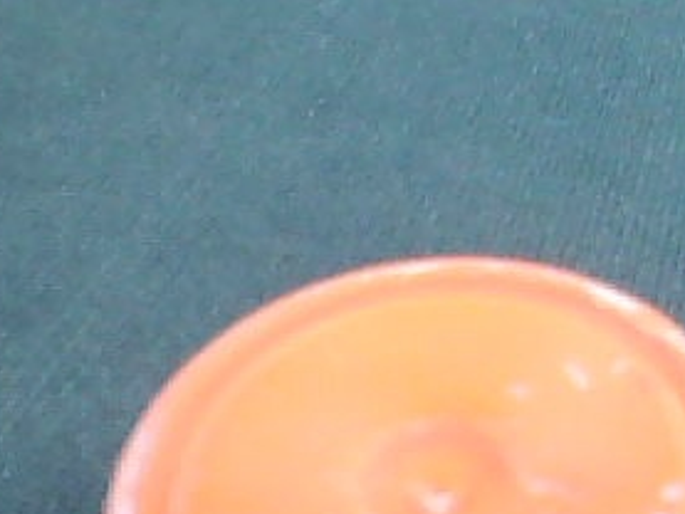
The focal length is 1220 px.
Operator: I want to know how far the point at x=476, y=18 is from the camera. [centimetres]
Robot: The distance between the lens and the point at x=476, y=18 is 28.4 cm.
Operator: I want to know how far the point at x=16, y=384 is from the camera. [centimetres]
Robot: The distance between the lens and the point at x=16, y=384 is 19.4 cm.
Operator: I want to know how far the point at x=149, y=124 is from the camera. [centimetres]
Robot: The distance between the lens and the point at x=149, y=124 is 24.8 cm.
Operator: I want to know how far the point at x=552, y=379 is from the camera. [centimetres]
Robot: The distance between the lens and the point at x=552, y=379 is 9.0 cm.
